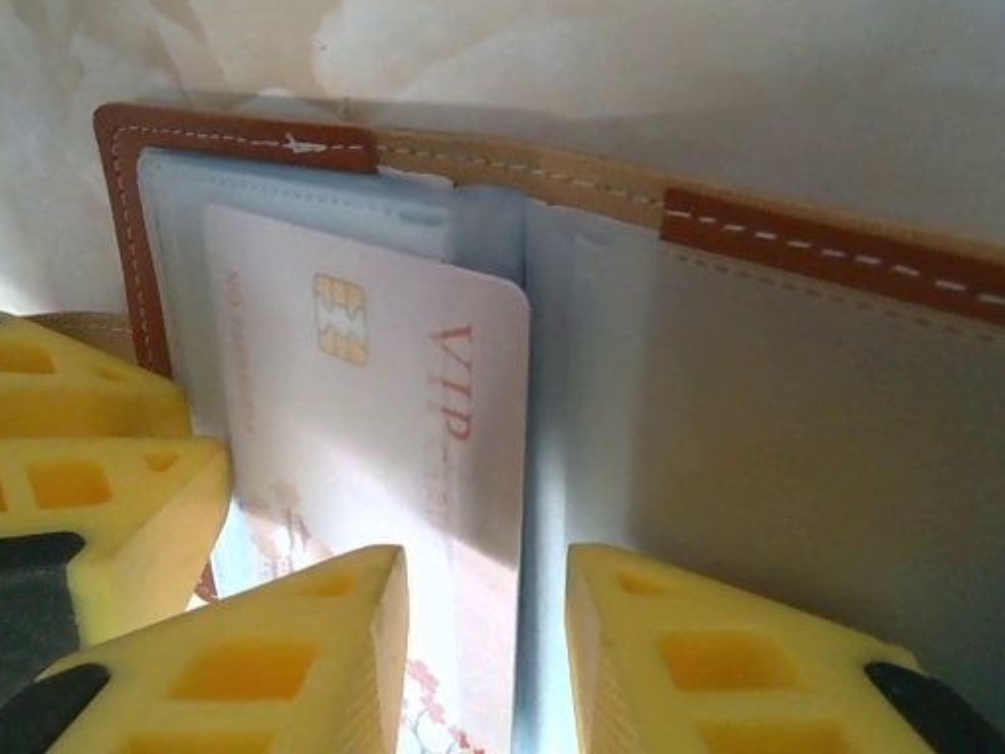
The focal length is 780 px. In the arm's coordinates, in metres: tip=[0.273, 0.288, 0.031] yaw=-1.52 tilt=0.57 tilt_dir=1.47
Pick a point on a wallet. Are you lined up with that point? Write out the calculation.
Wallet: at (831, 412)
Going straight down, the gripper lands at: (507, 560)
Error right in the image ≈ 0.032 m
Error up in the image ≈ 0.027 m
Image right, in the arm's axes = (cos(yaw), sin(yaw)) = (cos(-1.52), sin(-1.52)) = (0.051, -0.999)
Image up, in the arm's axes = (-sin(yaw), cos(yaw)) = (0.999, 0.051)
Move = error right × image right + error up × image up = 0.032 × (0.051, -0.999) + 0.027 × (0.999, 0.051) = (0.029, -0.031) m
New position = tip + move = (0.273, 0.288) + (0.029, -0.031) = (0.302, 0.257) m
Length of the move = √(0.029² + (-0.031)²) = 0.042 m
Lined up (within 0.02 m)? 0.042 ≥ 0.02, so no
